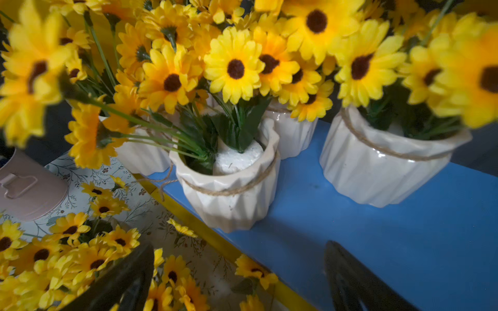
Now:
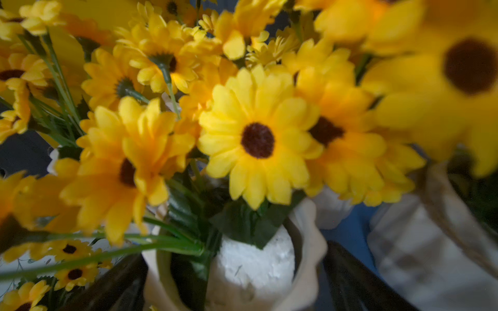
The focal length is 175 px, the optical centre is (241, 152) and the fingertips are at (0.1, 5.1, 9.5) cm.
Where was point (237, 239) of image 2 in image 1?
[227, 144]
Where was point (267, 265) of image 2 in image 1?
[248, 161]
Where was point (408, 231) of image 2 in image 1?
[336, 139]
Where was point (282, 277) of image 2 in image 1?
[255, 160]
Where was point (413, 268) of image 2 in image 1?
[339, 160]
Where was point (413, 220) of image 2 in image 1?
[338, 130]
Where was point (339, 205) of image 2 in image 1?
[296, 132]
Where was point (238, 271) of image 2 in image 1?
[230, 166]
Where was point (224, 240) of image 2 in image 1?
[219, 150]
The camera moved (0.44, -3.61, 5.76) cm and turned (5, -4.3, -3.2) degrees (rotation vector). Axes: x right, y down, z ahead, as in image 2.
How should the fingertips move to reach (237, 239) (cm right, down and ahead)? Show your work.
In image 1: (227, 144)
Lens distortion: small
Without the rotation = (227, 144) rotated by (-5, 4.3, 3.2) degrees = (240, 159)
Disparity in y = 159 - 239 = -80 px
Pixels from centre = 159 - 152 = 7 px
Depth = (focal length * move down - pixels from centre * move ahead) / disparity = (175 * (-3.61) - 7 * 5.76) / (-80) = (-631.75 - 40.32) / (-80) = -672.07 / (-80) = 8.4 cm
Right of the camera ~ -0.2 cm
Down from the camera ~ 3.9 cm
Offset = (right, down, depth) - fingertips = (-0.2, 3.9, 8.4) - (0.1, 5.1, 9.5) = (-0.3, -1.2, -1.1) cm
Would the fingertips close on that exact spot? maybe
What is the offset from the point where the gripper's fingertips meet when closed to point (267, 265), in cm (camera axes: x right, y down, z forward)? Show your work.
In image 1: (248, 161)
Lens distortion: small, but non-square pixels can throw off triangulation
Depth by eye ~ 8.3 cm
Right of the camera ~ 1.2 cm
Down from the camera ~ 5.0 cm
Offset = (right, down, depth) - fingertips = (1.2, 5.0, 8.3) - (0.1, 5.1, 9.5) = (1.1, -0.1, -1.2) cm
Would the fingertips close on that exact spot? yes
